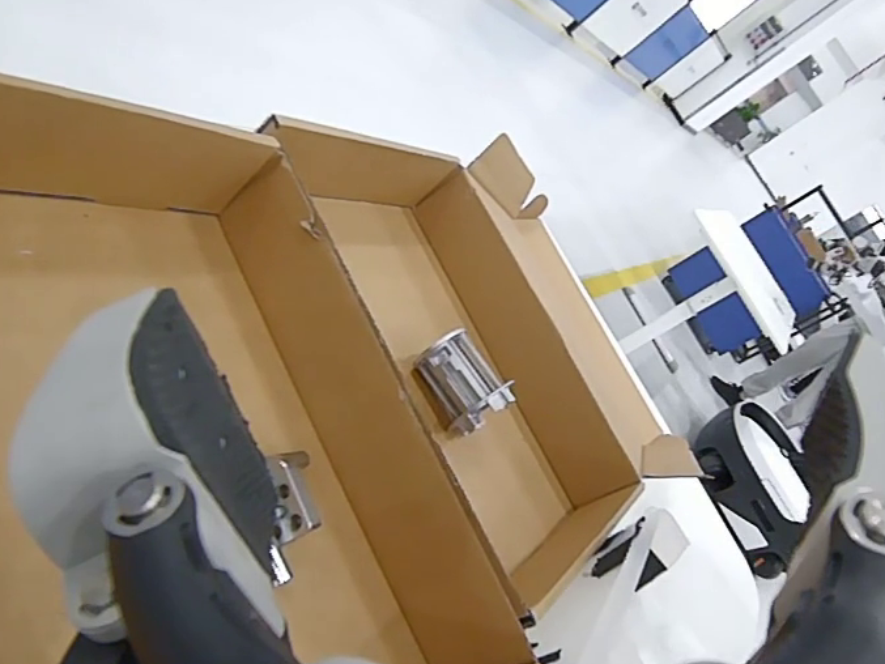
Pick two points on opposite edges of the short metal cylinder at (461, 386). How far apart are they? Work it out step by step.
Actual size: about 6.0 cm
Endpoints: (430, 346), (483, 414)
Size in the image = sqrt((483 - 430)^2 + (414 - 346)^2) = 86 px
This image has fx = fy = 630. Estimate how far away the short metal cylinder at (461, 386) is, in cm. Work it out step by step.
Distance from the camera = focal length * actual size / size in the image = 630 * 6.0 / 86 = 44.0 cm
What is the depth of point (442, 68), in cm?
267.1
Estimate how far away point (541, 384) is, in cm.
53.1
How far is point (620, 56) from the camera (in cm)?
536.0
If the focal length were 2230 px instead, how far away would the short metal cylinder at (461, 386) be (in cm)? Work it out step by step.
Distance from the camera = focal length * actual size / size in the image = 2230 * 6.0 / 86 = 155.6 cm
